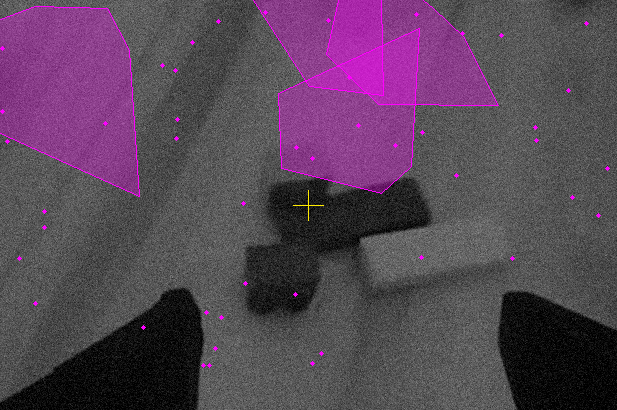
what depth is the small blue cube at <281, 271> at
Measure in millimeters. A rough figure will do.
286 millimeters.
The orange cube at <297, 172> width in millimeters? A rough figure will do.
34 millimeters.
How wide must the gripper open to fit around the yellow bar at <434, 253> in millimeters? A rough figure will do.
28 millimeters.
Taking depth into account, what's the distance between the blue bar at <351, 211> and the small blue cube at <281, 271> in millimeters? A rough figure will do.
57 millimeters.
